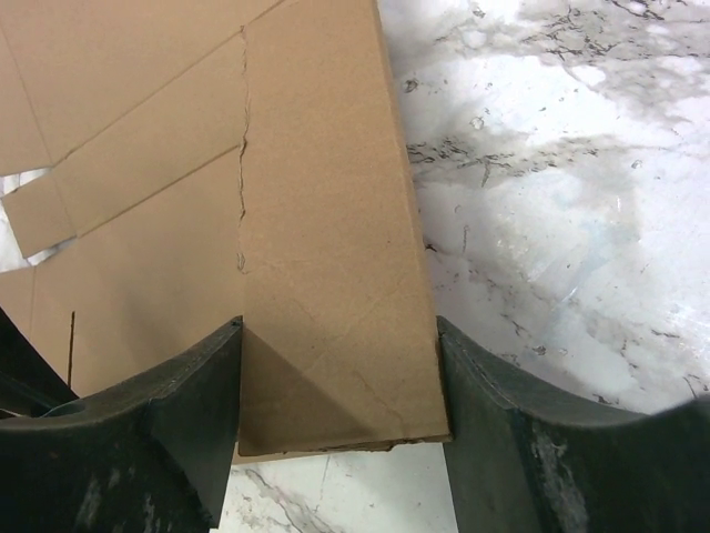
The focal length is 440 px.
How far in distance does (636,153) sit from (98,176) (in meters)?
0.320

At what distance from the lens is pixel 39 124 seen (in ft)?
1.044

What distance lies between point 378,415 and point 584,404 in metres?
0.058

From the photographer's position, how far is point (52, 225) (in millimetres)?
323

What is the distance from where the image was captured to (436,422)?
11.3 cm

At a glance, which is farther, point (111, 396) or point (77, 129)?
point (77, 129)

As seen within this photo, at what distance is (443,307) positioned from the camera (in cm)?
19.5

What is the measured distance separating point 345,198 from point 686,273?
124mm

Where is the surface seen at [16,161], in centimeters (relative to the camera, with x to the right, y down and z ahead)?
(-26.5, -8.3, 33.2)

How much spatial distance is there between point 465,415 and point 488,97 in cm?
14.8

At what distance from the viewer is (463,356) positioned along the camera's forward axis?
106 millimetres

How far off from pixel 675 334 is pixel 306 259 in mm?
132

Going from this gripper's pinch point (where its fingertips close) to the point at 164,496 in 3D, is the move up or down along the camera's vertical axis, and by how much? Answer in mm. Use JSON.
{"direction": "down", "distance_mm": 24}

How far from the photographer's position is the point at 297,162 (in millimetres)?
152

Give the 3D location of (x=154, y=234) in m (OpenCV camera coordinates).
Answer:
(-0.131, -0.022, 0.278)

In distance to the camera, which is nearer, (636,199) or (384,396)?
(384,396)

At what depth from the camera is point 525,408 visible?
0.071m

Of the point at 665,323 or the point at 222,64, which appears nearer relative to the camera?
the point at 665,323

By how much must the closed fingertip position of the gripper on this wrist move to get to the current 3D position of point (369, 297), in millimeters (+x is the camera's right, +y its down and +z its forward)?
(9, -11, -20)

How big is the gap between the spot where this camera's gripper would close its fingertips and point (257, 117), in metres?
0.085

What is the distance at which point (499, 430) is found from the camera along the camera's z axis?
79 mm

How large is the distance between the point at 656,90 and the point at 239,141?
7.98 inches

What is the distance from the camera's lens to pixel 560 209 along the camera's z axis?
0.575 ft

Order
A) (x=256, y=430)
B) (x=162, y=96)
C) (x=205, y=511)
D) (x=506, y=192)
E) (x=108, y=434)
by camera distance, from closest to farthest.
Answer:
(x=108, y=434)
(x=205, y=511)
(x=256, y=430)
(x=506, y=192)
(x=162, y=96)

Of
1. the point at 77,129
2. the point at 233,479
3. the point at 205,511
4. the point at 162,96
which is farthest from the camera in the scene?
the point at 77,129

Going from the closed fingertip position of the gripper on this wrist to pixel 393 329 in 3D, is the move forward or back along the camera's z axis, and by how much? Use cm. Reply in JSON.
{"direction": "back", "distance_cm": 2.5}

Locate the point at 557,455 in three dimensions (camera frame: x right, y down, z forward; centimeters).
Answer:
(2.6, 2.4, 5.6)
